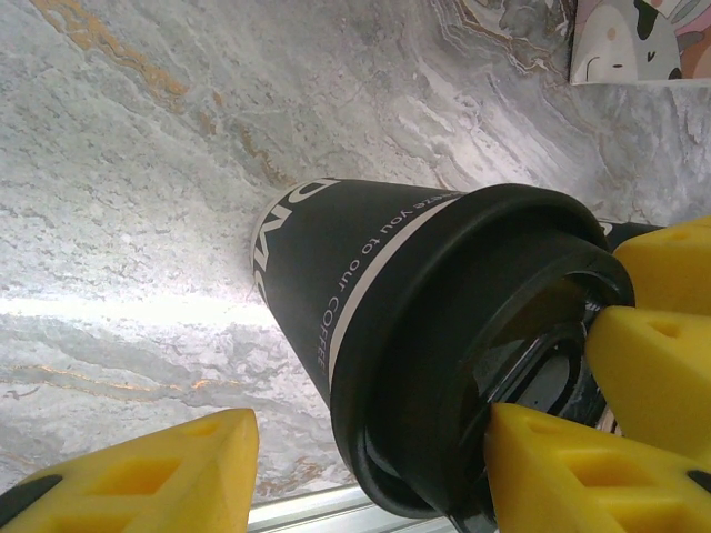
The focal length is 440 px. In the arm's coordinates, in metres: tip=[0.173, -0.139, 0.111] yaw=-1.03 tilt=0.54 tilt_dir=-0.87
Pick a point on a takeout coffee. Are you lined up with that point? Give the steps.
Takeout coffee: pixel (367, 289)
Where the gripper would land: (367, 431)
Offset right in the picture ~ 0.006 m
Offset up in the picture ~ 0.029 m
Picture right, in the arm's axes = (cos(yaw), sin(yaw)) = (cos(-1.03), sin(-1.03)) = (0.515, -0.857)
Picture up, in the arm's axes = (-sin(yaw), cos(yaw)) = (0.857, 0.515)
Move = offset right * picture right + offset up * picture up = 0.006 * (0.515, -0.857) + 0.029 * (0.857, 0.515) = (0.028, 0.010) m
New position = tip + move = (0.173, -0.139) + (0.028, 0.010) = (0.201, -0.129) m
Distance to move = sqrt(0.028**2 + 0.010**2) = 0.030 m
Lined up (within 0.02 m)? 0.030 >= 0.02, so no
